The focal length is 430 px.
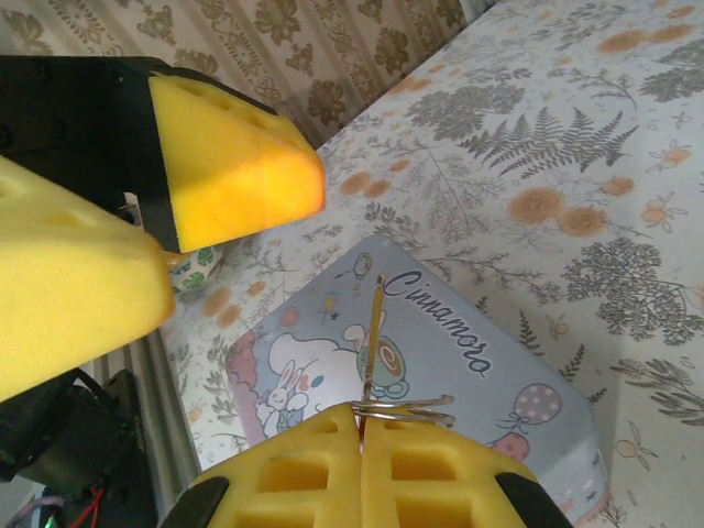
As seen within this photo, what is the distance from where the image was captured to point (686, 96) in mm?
335

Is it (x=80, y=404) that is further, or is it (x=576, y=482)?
(x=80, y=404)

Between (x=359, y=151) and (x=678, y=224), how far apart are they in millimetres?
360

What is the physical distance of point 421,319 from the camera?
212 mm

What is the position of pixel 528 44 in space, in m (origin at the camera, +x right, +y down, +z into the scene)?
(0.212, -0.268, 0.520)

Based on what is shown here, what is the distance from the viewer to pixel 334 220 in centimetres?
45.9

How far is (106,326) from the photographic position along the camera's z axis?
0.064 m

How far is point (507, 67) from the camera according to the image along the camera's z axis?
505 millimetres

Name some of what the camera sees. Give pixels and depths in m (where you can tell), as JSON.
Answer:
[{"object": "thin metal key", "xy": [376, 319]}, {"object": "wire ring", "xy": [409, 410]}, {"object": "pastel blue-pink cartoon tin", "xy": [473, 364], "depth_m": 0.182}]

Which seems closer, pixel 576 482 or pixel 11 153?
pixel 11 153

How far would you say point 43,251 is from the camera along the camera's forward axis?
0.186ft

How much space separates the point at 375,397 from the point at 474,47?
1.827 ft

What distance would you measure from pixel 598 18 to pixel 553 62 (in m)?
0.086

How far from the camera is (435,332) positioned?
203 mm

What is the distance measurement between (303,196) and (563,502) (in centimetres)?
15.2

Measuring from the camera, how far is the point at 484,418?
0.164 m

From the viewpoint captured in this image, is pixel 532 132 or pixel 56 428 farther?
pixel 532 132

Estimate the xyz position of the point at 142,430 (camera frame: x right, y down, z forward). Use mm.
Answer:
(-188, 147, 376)
